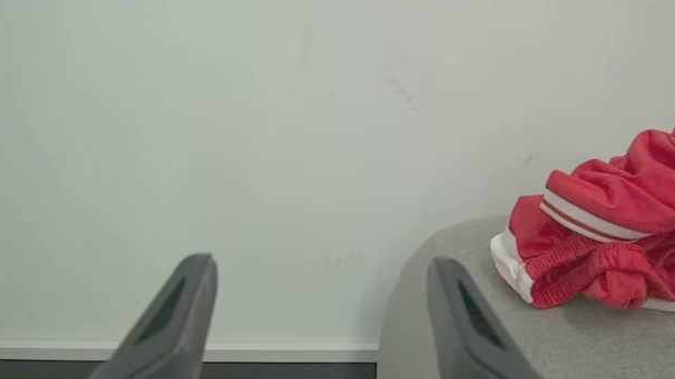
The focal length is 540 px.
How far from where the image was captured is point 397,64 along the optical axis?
2.010ft

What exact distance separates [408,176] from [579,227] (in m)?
0.330

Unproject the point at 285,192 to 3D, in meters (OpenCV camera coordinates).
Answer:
(-0.067, 0.005, 0.669)

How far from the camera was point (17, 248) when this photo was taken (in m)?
0.693

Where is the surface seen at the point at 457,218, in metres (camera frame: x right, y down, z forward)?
(0.150, 0.037, 0.684)

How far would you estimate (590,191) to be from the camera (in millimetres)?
338

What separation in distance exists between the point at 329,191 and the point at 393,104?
0.130 m

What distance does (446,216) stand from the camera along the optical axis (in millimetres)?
682

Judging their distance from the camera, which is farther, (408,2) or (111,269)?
(111,269)

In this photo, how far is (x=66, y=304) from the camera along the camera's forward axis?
0.729 metres

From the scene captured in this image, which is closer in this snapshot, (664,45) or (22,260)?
(664,45)

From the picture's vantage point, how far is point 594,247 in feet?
1.131

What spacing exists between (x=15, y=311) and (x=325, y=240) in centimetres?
45.3

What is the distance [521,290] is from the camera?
1.247ft

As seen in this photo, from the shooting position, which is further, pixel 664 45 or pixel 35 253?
pixel 35 253

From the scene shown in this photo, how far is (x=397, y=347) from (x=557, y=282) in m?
0.162

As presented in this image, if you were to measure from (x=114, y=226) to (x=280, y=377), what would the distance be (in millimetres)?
319

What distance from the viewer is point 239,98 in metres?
0.624

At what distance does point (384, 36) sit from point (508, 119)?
174 mm

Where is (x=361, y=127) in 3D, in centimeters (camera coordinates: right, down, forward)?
(2.5, -7.1, 63.9)

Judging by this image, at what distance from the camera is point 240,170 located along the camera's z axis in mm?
658
